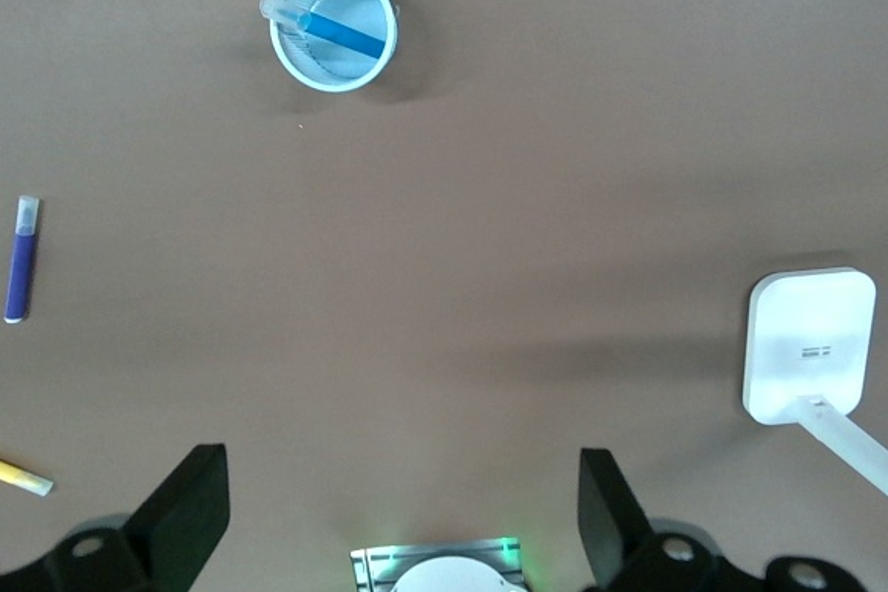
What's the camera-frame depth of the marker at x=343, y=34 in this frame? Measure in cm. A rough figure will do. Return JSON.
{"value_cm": 47}
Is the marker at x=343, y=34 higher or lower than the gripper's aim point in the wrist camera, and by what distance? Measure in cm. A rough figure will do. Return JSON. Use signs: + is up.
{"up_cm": 19}
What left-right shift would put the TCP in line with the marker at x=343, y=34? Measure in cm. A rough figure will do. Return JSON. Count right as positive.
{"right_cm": -7}
